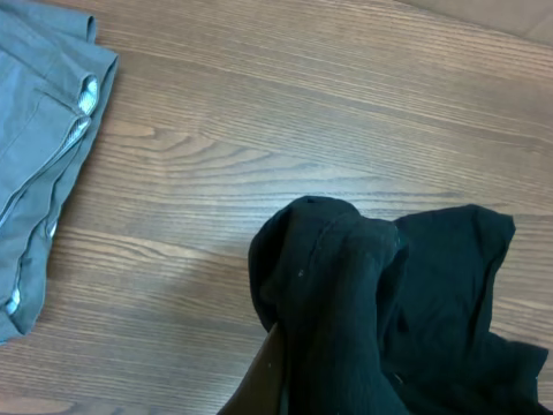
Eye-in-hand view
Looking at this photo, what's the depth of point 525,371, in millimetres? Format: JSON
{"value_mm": 411}
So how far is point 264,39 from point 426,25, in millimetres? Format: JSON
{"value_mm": 229}
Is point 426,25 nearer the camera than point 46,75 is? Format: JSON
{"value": false}
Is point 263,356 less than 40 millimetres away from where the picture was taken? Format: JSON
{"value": false}
